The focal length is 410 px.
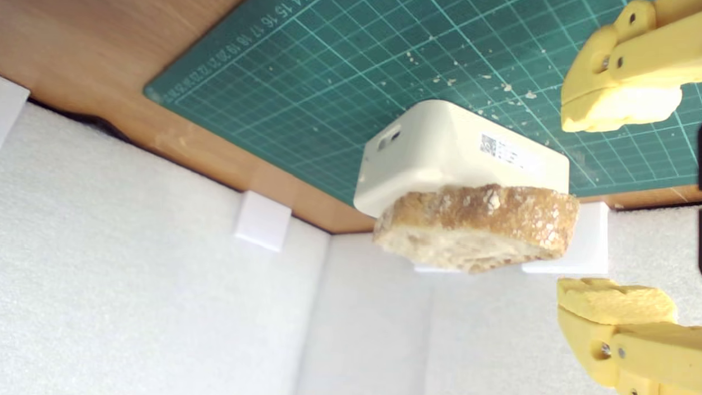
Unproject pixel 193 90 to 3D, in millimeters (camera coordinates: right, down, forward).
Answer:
(-131, -88, 343)

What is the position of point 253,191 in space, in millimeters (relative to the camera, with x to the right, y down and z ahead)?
(-130, -8, 549)

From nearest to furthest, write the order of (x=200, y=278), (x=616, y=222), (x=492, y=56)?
(x=492, y=56) → (x=616, y=222) → (x=200, y=278)

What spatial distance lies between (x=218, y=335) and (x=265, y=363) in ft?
0.272

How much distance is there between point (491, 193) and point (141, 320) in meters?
0.408

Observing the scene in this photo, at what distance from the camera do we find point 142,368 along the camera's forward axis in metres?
0.456

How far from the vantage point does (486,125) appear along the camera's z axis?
0.963 ft

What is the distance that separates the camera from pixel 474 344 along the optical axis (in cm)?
43.0

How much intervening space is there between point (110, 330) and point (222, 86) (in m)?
0.300

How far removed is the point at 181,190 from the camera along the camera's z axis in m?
0.499

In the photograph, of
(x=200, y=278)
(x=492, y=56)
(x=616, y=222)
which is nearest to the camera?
(x=492, y=56)

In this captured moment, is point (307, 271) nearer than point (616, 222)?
No

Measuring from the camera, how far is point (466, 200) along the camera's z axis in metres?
0.254

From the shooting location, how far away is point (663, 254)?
1.136 ft

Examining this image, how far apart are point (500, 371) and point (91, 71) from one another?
46.2 centimetres

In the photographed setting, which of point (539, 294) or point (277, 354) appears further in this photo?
point (277, 354)

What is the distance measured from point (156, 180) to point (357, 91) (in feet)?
0.987

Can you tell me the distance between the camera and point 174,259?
48.8 cm

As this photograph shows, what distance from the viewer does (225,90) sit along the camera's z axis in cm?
33.1

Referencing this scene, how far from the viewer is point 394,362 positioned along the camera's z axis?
1.612ft

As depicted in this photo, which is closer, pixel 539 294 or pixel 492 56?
pixel 492 56

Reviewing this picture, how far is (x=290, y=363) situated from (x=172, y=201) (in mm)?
280

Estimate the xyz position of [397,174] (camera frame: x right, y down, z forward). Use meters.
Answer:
(0.033, -0.016, 0.289)
